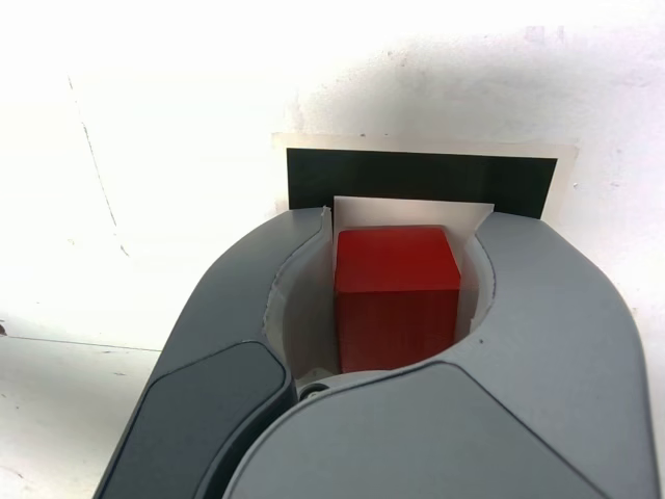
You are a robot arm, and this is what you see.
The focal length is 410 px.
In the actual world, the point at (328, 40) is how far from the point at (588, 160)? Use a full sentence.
From the point at (328, 40) to the point at (588, 160) it is 10.0 centimeters.
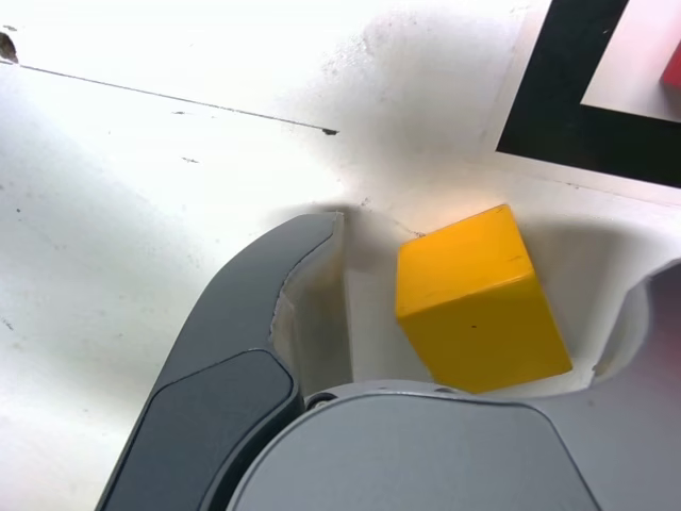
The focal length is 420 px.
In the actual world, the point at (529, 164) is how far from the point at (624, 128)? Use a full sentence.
From the point at (529, 164) to the point at (624, 128) it is 2.7 centimeters.
